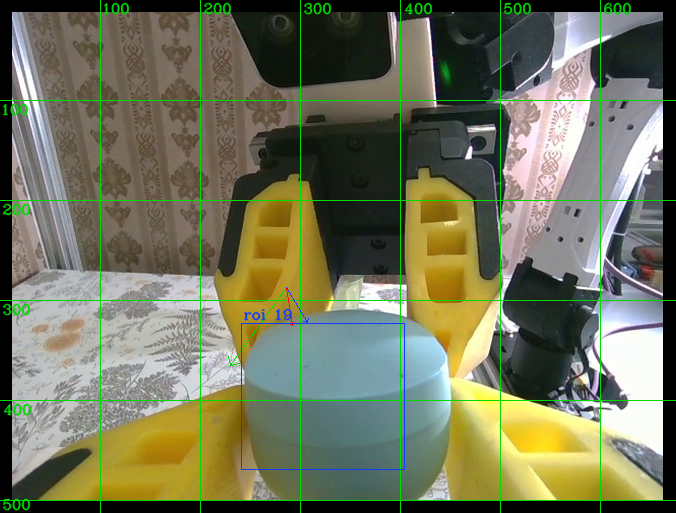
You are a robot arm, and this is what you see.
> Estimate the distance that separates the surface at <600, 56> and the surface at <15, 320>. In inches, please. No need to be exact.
Best guess: 31 in.
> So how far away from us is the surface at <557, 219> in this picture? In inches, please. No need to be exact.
Somewhere near 16 in.
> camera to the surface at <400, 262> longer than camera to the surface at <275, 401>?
yes
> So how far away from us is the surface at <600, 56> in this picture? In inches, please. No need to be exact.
Depth: 15 in.
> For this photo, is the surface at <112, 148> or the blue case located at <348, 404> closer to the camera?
The blue case located at <348, 404>.
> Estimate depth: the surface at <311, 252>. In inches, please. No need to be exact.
The camera is 5 in from the surface at <311, 252>.
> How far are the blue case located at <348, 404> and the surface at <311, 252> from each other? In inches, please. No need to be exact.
Around 3 in.
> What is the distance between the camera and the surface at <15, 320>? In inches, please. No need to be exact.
Roughly 22 in from the viewpoint.
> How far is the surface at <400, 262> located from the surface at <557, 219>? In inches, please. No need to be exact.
Around 12 in, point to point.
